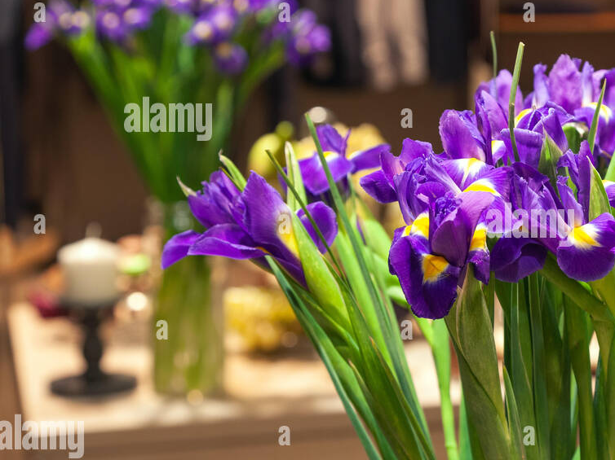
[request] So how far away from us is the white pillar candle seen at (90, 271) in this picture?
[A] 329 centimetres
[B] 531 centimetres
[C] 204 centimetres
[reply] [C]
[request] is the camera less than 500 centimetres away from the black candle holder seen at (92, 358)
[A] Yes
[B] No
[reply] [A]
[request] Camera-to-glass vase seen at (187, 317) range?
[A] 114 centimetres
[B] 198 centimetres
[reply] [B]
